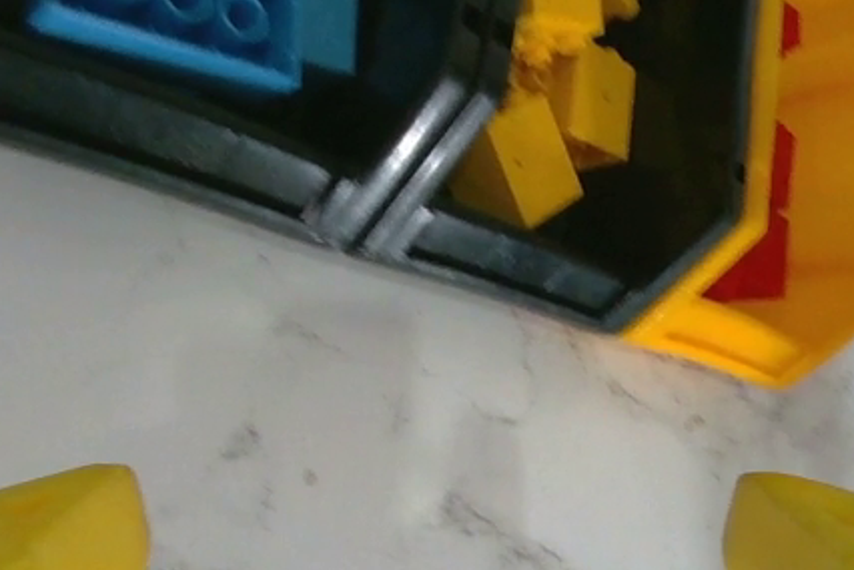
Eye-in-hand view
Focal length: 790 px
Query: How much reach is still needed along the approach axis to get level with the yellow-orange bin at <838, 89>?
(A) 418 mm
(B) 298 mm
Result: B
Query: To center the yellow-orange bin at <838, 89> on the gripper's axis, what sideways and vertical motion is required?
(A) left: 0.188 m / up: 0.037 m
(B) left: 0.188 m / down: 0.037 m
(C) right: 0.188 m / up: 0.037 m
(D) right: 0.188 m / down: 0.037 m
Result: D
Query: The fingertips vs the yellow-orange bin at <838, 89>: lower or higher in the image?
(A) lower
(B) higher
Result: A
